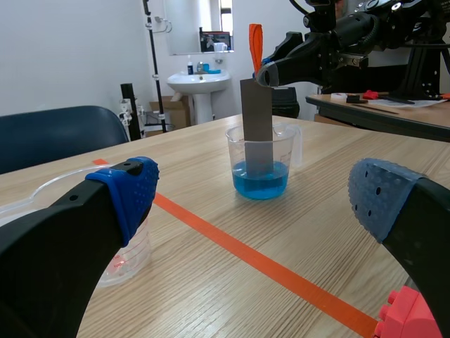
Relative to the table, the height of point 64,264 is 5in.
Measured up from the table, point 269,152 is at 3in.
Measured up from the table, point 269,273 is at 0in.
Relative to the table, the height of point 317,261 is 0in.
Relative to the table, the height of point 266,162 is 2in.
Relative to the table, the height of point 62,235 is 6in.
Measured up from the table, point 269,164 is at 2in.
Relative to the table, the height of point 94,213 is 6in.
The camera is 7in above the table.
